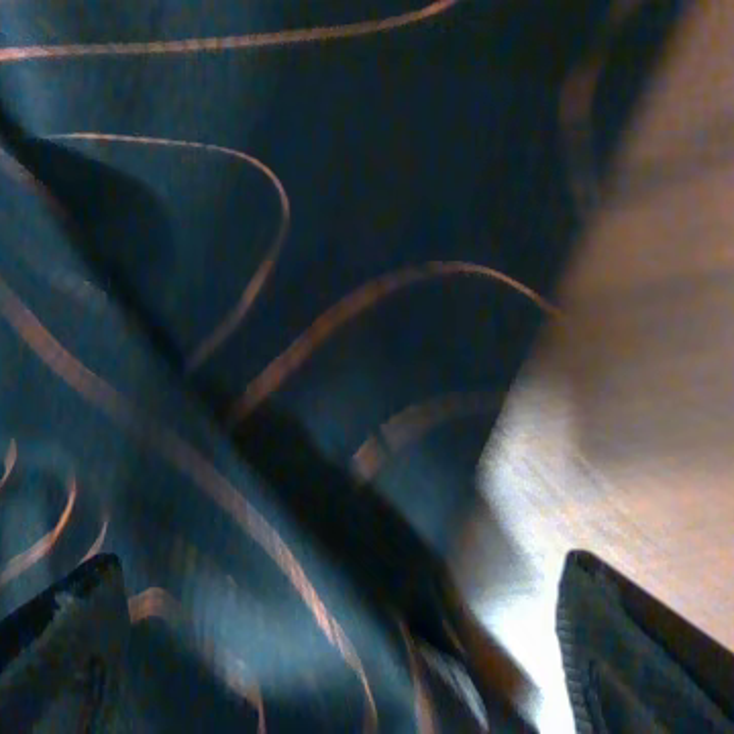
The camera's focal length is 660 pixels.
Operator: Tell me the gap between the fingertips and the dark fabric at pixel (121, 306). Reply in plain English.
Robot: 6.5 centimeters away.
